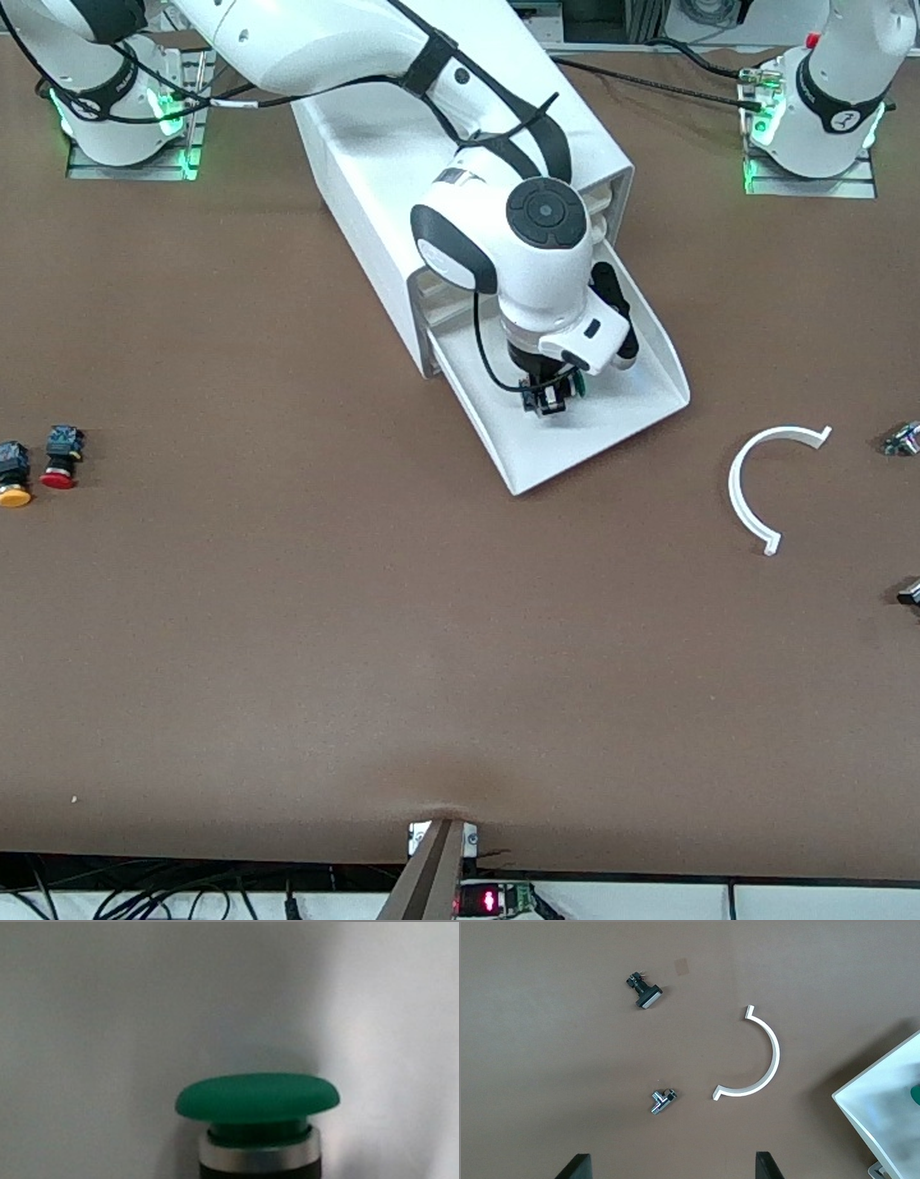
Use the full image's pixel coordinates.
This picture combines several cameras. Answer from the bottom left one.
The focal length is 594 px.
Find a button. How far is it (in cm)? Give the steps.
Position in the image: (258, 1098)
Edge pixels: (183, 1115), (337, 1104)
Size in the image = √((337 - 183)² + (1115 - 1104)²) = 154 px
True size ≈ 3.6 cm
Depth = focal length × true size / size in the image = 594 × 3.6 / 154 = 13.9 cm
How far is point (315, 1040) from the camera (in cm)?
16.8
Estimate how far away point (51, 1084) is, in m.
0.163
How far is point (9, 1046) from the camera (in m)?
0.161
